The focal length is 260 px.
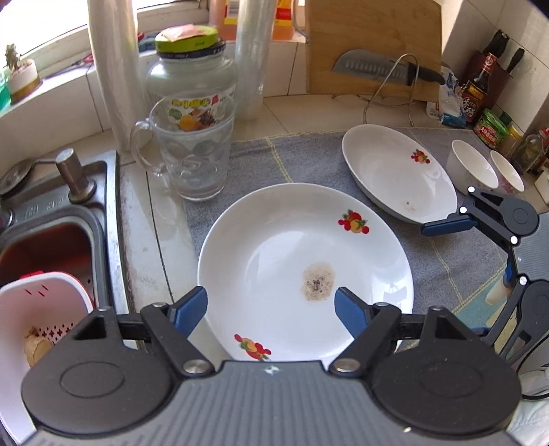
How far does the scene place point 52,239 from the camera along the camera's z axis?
231mm

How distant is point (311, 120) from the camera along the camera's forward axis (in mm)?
389

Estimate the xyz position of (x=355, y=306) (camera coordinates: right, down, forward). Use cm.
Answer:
(4.0, 3.7, 11.4)

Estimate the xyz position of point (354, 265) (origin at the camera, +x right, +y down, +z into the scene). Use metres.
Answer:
(0.081, 0.034, 0.241)

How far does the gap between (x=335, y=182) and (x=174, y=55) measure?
0.796 ft

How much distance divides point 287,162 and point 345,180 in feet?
0.255

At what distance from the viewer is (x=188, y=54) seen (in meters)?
0.215

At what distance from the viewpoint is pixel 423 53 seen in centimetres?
35.7

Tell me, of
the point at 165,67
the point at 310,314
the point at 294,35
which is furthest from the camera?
the point at 294,35

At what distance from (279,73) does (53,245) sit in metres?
0.434

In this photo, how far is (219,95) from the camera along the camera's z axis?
267 millimetres

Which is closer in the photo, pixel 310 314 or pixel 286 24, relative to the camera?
pixel 310 314

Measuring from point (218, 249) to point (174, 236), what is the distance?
7.3 cm

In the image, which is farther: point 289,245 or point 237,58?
point 237,58

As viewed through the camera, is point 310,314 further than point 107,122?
No

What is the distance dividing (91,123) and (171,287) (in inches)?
12.09

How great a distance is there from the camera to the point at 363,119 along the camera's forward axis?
0.415 m

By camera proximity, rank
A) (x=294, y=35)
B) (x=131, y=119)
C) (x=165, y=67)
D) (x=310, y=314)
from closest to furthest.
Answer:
1. (x=310, y=314)
2. (x=165, y=67)
3. (x=131, y=119)
4. (x=294, y=35)

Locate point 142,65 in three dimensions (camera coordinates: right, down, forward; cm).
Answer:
(-18.1, -23.1, 27.1)

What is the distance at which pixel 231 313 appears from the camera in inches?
7.38

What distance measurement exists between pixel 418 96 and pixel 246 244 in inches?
18.78

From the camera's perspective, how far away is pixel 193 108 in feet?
0.855

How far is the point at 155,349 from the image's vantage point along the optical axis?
7.2cm
